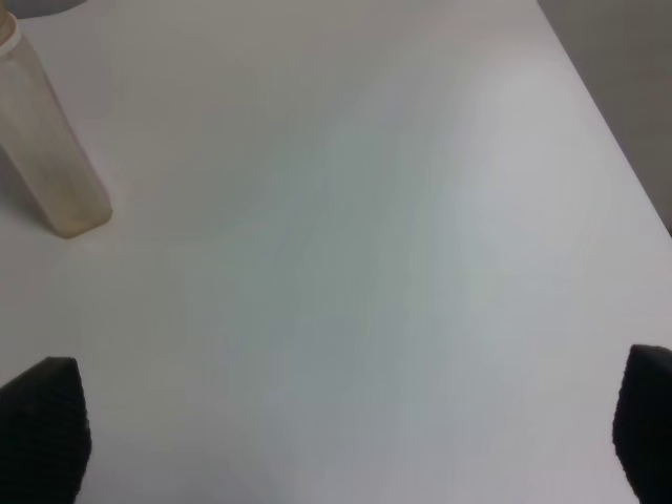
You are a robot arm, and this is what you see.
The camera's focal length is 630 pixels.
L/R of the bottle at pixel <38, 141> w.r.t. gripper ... Left.
